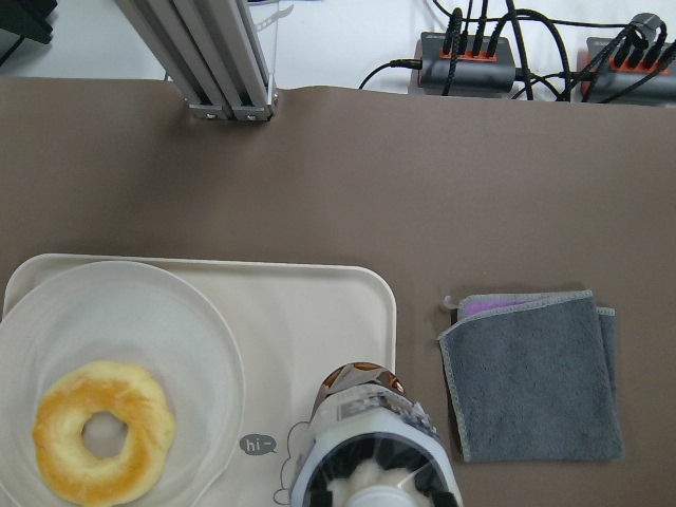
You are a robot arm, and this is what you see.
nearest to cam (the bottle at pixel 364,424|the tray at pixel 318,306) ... The bottle.
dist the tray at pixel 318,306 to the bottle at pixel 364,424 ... 204 mm.
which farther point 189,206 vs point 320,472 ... Point 189,206.
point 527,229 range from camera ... 398 mm.
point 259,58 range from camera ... 337 mm.
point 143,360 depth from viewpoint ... 383 mm.
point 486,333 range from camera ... 379 mm.
